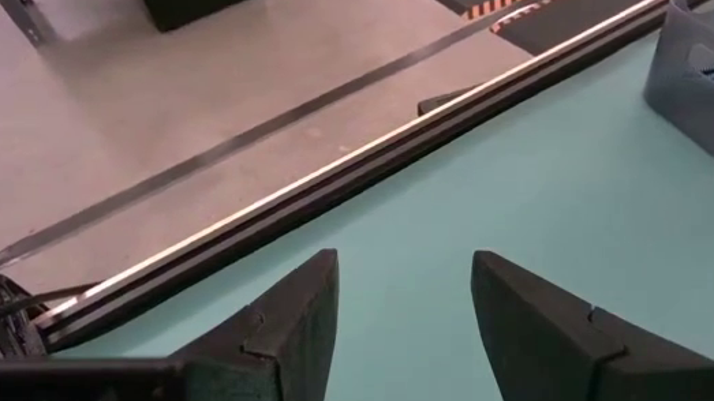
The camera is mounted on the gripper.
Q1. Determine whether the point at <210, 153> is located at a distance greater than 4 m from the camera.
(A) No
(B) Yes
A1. A

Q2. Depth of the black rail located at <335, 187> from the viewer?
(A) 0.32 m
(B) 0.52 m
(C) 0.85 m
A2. A

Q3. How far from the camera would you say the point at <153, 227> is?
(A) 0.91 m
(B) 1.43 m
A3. B

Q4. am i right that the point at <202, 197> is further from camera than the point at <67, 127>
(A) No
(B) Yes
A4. A

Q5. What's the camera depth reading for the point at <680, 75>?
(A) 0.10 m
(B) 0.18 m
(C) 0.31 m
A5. C

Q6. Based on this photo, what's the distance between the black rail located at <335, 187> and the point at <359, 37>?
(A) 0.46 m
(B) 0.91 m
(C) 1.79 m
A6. C

